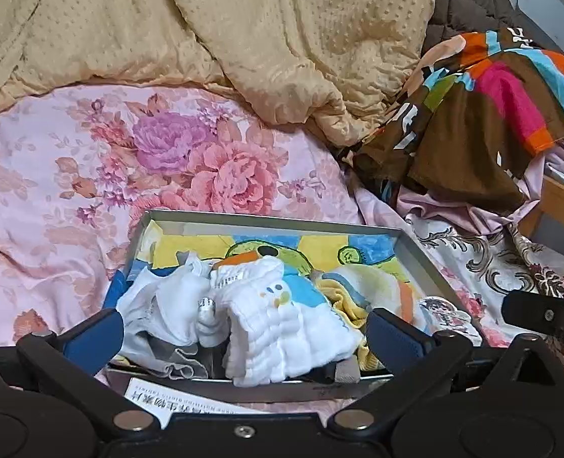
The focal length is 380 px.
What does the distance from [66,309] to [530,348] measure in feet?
1.014

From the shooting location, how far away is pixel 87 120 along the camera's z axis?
0.500 meters

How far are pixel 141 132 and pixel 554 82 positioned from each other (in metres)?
0.722

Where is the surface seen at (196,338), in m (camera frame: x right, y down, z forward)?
(-0.061, 0.079, 0.260)

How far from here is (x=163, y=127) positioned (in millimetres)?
555

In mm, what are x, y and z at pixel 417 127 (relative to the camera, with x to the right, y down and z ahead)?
(240, -176, 617)

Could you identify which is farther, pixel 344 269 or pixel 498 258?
pixel 498 258

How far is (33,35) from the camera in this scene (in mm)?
504

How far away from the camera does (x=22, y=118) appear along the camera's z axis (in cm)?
45.5

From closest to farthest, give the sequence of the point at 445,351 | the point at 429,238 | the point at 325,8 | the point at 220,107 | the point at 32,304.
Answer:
the point at 445,351, the point at 32,304, the point at 429,238, the point at 220,107, the point at 325,8

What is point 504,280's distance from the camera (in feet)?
1.458

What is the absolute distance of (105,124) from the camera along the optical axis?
0.519m

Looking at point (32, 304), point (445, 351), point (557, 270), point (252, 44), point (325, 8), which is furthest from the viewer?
point (325, 8)

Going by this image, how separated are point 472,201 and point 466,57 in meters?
0.310

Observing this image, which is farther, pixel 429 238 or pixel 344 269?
pixel 429 238

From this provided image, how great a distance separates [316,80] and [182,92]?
0.770ft

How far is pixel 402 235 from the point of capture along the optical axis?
525mm

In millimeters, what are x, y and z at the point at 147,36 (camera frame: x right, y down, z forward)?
(-236, -348, 585)

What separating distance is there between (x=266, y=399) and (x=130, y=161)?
0.395 metres

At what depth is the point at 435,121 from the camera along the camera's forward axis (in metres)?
0.590

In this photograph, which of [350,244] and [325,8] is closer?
[350,244]

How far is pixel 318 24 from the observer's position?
789mm

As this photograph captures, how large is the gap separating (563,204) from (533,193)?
0.061 meters
